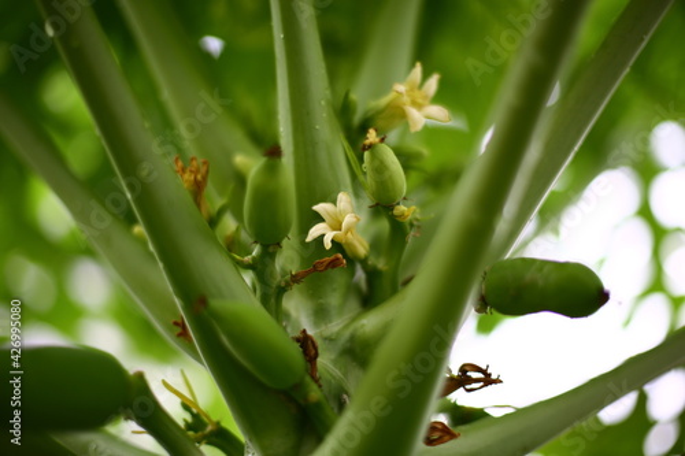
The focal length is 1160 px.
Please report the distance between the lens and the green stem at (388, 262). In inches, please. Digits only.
23.9
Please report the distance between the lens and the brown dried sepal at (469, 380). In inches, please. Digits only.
23.0
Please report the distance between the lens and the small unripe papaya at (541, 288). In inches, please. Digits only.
20.9
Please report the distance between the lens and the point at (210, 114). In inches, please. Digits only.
28.5
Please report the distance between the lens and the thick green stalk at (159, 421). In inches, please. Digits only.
21.3
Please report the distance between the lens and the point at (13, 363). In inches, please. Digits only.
18.5
